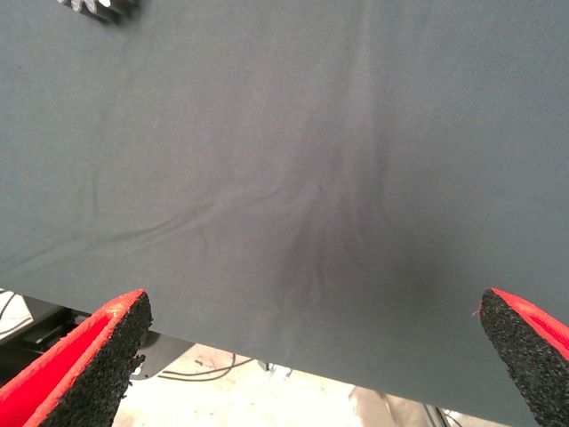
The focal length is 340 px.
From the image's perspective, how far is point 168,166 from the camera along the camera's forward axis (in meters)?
0.22

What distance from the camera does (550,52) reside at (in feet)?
0.67

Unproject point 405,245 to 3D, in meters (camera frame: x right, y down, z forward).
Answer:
(0.083, 0.018, 0.240)

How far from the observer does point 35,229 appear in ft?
0.77

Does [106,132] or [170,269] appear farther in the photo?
[170,269]

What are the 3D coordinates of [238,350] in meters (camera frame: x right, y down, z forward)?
(-0.038, 0.102, 0.266)

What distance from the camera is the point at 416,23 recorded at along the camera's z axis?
0.650ft

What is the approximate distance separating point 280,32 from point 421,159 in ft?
0.39

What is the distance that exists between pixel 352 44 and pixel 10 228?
0.26 m

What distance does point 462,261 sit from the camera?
24.4cm

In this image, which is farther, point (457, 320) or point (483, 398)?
point (483, 398)

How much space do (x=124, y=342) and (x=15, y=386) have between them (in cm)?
2.3

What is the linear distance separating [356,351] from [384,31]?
0.22 m

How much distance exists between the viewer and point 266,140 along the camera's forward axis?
0.22 meters

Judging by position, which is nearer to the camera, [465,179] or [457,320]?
[465,179]

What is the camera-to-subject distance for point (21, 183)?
22.3 centimetres

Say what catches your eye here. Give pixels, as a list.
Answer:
- gear [97,8]

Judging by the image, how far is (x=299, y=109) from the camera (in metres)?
0.21
